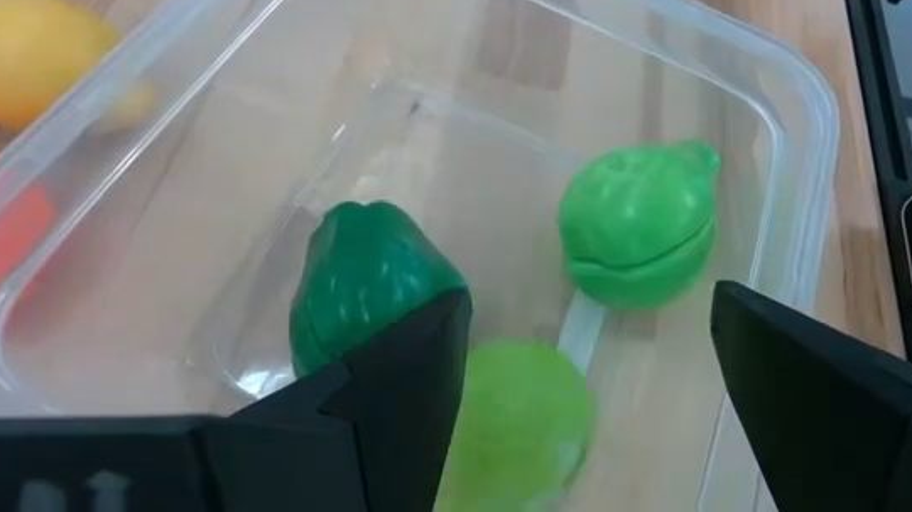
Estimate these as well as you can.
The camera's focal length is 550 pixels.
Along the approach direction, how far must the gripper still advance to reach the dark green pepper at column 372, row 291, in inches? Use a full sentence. The remaining forward travel before the fingers are even with the dark green pepper at column 372, row 291 is 0.7 in.
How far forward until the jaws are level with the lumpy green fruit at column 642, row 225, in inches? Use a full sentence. Looking down the gripper's axis, the fingertips are behind the lumpy green fruit at column 642, row 225 by 1.8 in.
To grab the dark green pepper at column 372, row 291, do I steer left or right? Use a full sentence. With the gripper as reference, the dark green pepper at column 372, row 291 sits to the left.
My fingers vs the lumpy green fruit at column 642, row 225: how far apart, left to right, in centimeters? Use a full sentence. Centering the tool tip on the lumpy green fruit at column 642, row 225 calls for a sideways translation of 1.9 cm right.
